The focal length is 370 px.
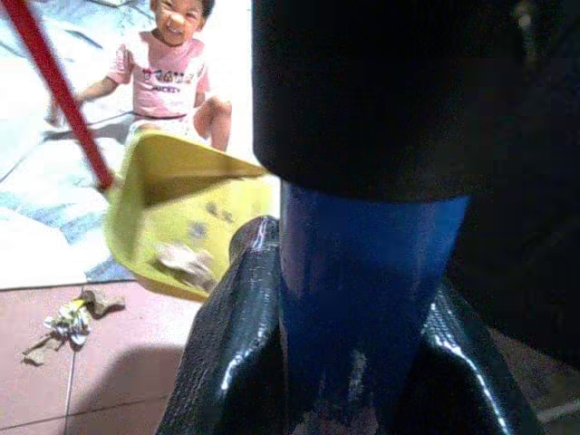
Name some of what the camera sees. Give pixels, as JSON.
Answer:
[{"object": "blue broom handle", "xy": [362, 272]}]

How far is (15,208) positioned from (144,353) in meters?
0.534

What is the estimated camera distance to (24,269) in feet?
2.816

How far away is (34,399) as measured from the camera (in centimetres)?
69.8

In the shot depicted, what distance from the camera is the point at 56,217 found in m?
0.971

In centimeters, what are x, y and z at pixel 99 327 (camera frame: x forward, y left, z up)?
(80.8, 41.5, -25.3)

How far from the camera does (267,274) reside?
0.066m

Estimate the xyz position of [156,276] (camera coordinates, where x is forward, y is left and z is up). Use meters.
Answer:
(0.517, 0.186, -0.091)

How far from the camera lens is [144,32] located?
106.1 cm

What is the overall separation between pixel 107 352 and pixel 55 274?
0.786 feet

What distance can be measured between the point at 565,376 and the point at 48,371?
1.230 m

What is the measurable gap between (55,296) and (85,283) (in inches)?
2.52

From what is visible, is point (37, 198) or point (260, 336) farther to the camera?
point (37, 198)

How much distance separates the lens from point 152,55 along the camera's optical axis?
1.064m

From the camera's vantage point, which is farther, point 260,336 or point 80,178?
point 80,178

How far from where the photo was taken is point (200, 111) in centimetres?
109.2

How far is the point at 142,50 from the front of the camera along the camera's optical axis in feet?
3.481

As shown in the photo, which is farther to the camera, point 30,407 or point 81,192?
point 81,192
